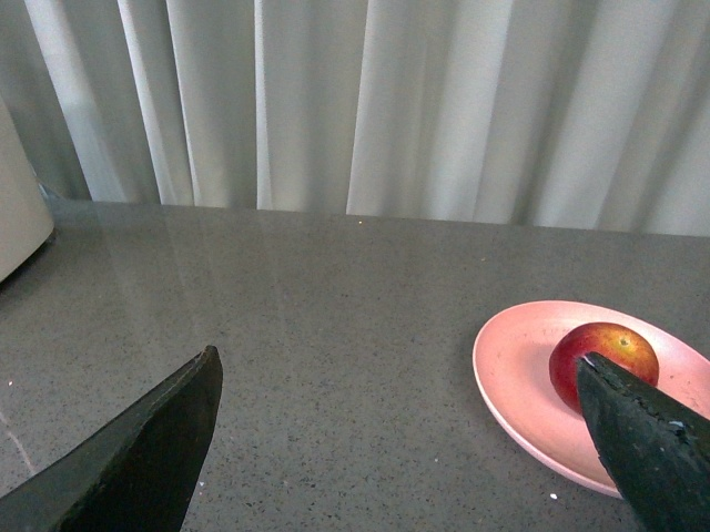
[request] How far away does the spot at pixel 690,105 sit from the point where this was shot? (in metres)
[reply] 0.604 meters.
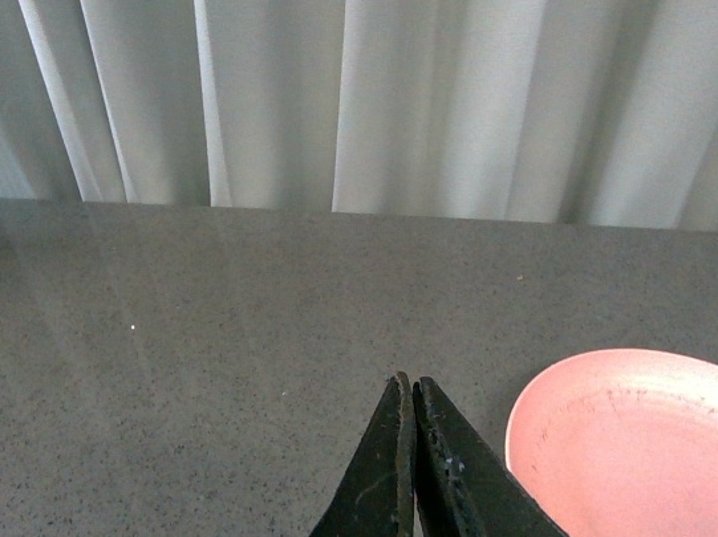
[request] How far away does the spot at pixel 159,65 sit from the point where this was shot? (in metres)
[reply] 0.576 meters.
